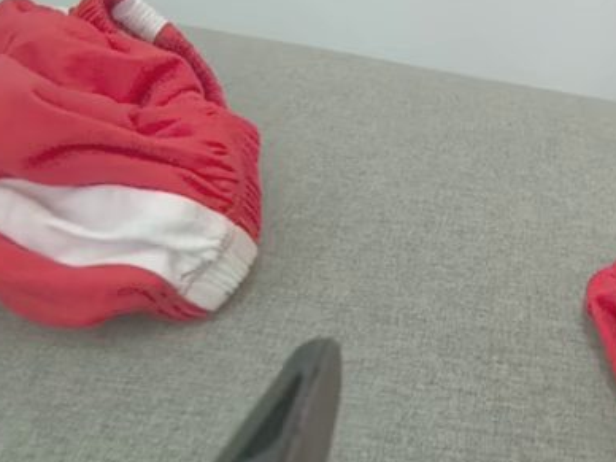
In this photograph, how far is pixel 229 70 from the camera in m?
0.428

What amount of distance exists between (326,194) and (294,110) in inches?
3.31

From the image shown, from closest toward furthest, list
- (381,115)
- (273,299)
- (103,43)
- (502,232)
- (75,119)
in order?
1. (75,119)
2. (273,299)
3. (502,232)
4. (103,43)
5. (381,115)

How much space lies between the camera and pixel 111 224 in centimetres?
22.6

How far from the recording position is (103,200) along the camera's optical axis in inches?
9.04

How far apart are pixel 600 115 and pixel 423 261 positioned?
0.625 ft

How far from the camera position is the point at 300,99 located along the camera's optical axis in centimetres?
38.9

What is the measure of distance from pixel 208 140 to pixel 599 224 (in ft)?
0.493

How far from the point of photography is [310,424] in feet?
0.309

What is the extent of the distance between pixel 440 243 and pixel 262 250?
2.44 inches

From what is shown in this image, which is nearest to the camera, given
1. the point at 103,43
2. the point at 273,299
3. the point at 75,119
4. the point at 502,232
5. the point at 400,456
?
the point at 400,456

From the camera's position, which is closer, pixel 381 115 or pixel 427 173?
pixel 427 173

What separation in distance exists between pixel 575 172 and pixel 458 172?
55 millimetres

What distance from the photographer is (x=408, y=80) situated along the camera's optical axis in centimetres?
42.4

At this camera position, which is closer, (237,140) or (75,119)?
(75,119)

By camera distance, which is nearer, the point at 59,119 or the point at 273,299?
the point at 59,119

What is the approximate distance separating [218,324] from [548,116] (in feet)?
0.756

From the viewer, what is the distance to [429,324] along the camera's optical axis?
0.240 metres

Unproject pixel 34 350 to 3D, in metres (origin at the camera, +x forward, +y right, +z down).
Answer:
(0.235, -0.075, 0.034)

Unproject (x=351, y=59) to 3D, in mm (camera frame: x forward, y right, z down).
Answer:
(451, 26, -95)

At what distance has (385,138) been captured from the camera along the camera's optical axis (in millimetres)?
351

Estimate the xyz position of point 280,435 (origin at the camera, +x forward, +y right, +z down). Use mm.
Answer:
(91, -3, 24)

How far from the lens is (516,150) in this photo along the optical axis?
0.349m
